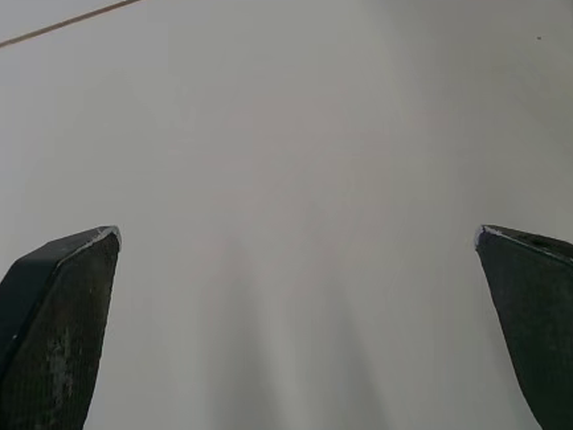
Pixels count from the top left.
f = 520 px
Q: How far from the camera would you say the point at 552,60 is? Measure in meters. Digits only.
A: 0.199
Q: what depth is the point at 425,416 at
Measure in meters. Digits only.
A: 0.140
Q: Between the point at 360,359 and the point at 528,393, which is nearer the lens?
A: point at 528,393
Q: Find the distance between the point at 168,191 and the camera. Measure in meters. Digits only.
A: 0.191
Q: quick q: the point at 367,69 farther from cam than the point at 372,215? (Y/N)
A: Y.
